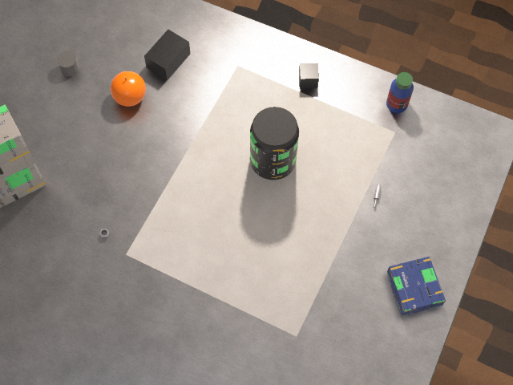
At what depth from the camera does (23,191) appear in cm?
157.9

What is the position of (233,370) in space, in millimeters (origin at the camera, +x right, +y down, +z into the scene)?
(-39, 303, 1464)

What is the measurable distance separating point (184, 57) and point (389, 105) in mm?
415

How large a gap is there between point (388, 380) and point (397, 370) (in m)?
0.025

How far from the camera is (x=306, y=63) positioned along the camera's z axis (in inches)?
66.06

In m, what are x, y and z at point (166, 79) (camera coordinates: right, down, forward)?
(-0.178, -0.223, 1.697)

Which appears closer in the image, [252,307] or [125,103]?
[252,307]

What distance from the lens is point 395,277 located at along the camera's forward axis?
4.939ft

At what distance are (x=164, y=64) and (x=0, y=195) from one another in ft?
1.302

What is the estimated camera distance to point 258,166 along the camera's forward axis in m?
1.577

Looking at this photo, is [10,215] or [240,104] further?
[240,104]

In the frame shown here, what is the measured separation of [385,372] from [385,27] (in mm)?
1576

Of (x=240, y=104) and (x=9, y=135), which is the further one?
(x=240, y=104)

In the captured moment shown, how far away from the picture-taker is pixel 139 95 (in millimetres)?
1641

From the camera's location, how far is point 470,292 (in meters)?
2.417

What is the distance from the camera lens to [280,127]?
59.35 inches

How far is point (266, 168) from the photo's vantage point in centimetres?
156.8
